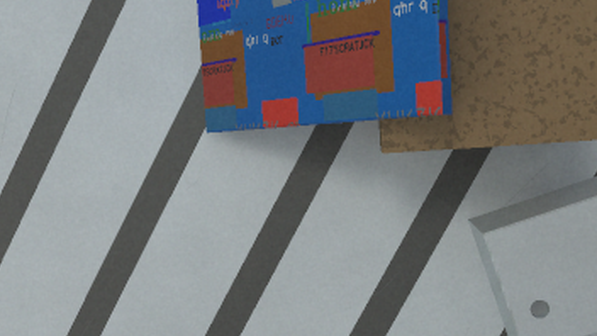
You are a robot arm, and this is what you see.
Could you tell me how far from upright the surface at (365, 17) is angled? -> approximately 46°
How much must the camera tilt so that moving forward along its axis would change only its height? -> approximately 6°
